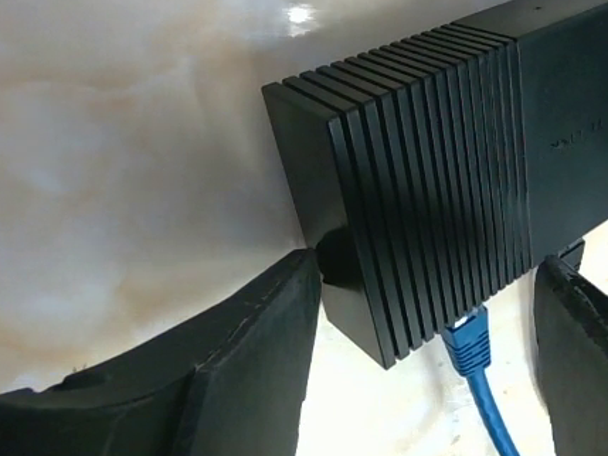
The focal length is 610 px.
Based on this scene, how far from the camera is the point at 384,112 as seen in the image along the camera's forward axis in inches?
4.69

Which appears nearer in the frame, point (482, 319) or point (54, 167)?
point (54, 167)

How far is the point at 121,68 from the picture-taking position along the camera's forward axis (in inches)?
4.96

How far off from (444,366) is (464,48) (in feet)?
0.371

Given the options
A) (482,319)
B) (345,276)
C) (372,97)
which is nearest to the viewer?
(372,97)

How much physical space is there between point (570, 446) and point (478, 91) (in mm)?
74

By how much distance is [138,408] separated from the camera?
64 mm

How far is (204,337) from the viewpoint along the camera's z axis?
0.098 meters

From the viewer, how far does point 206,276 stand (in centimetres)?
15.2

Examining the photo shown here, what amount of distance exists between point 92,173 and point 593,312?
0.328 feet

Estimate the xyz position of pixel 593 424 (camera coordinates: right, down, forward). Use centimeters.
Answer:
(4.5, 3.1, 9.2)

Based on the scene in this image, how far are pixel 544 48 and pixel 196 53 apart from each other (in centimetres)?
7.7

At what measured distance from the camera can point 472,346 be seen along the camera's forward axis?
176mm

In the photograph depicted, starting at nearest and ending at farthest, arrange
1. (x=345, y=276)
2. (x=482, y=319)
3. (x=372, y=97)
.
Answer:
(x=372, y=97) < (x=345, y=276) < (x=482, y=319)

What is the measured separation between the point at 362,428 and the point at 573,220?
0.093m

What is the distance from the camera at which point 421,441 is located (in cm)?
21.2

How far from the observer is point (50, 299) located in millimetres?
139

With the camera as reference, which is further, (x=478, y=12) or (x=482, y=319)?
(x=482, y=319)

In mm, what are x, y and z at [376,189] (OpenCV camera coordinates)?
(15, -8, 125)

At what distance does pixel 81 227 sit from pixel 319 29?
0.216 feet

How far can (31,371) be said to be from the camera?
0.470ft

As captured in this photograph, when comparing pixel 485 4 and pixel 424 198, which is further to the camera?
pixel 485 4

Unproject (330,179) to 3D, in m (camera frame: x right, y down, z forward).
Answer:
(0.006, -0.010, 0.123)
